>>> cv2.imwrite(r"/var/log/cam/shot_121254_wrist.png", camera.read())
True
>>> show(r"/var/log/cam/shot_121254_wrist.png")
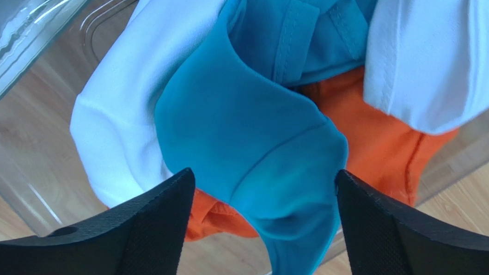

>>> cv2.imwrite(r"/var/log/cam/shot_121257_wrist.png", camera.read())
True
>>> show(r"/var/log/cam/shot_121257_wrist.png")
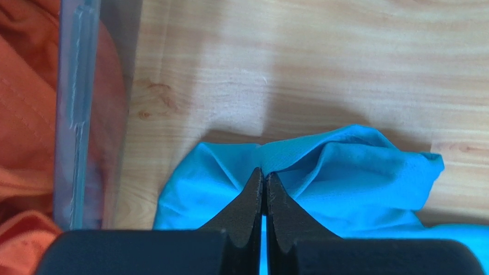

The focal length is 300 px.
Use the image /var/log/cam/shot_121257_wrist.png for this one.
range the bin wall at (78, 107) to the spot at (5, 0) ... 79mm
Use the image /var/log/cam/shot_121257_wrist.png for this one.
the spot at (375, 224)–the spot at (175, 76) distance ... 159mm
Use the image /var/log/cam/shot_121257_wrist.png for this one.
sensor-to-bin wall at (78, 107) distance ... 113mm
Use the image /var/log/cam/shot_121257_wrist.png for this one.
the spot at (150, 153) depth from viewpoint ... 209mm
